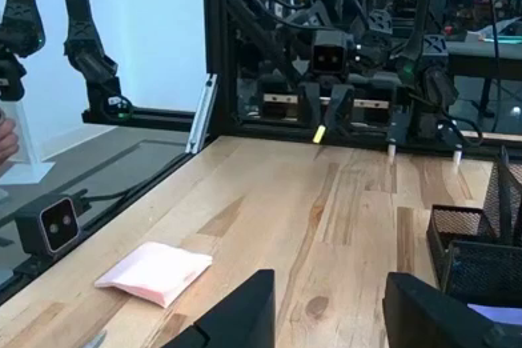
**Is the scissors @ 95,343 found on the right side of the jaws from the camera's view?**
No.

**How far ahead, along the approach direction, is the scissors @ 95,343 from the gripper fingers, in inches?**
6.4 inches.

